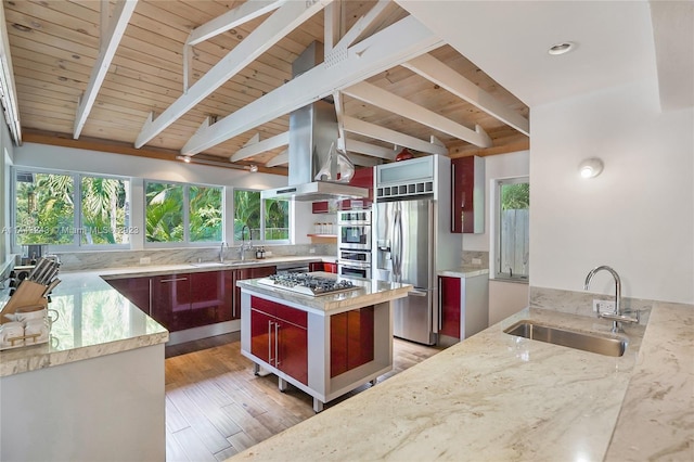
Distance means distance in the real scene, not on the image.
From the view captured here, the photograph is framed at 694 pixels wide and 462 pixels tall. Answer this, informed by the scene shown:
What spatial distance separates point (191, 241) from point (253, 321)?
220 centimetres

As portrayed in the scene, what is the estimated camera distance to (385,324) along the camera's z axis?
2854 mm

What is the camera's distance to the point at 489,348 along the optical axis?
1.47m

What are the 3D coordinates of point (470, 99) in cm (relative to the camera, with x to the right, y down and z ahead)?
(100, -107, 270)

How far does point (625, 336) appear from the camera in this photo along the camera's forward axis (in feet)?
5.33

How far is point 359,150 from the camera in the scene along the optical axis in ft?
15.4

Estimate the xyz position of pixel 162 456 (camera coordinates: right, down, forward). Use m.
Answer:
(-0.86, 1.05, 1.54)

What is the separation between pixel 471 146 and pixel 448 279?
1.87m

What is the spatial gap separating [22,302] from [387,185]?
366cm

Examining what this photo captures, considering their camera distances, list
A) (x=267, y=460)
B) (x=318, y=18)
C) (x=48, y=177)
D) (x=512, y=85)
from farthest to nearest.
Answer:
1. (x=48, y=177)
2. (x=318, y=18)
3. (x=512, y=85)
4. (x=267, y=460)

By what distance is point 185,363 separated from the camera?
11.2ft

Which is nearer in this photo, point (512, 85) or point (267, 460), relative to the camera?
point (267, 460)

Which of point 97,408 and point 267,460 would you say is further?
point 97,408

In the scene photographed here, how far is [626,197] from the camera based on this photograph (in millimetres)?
1877

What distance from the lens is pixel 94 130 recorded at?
3.78 metres

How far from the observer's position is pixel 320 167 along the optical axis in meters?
2.92

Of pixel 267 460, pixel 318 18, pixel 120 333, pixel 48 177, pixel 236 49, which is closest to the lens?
pixel 267 460

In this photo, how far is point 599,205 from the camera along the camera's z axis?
196 centimetres

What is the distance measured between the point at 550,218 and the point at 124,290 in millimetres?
4022

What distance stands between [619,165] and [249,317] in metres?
3.06

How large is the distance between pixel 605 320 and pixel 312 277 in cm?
229

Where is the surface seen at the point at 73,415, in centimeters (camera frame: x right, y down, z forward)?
(-112, 75, 135)

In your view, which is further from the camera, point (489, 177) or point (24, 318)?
point (489, 177)
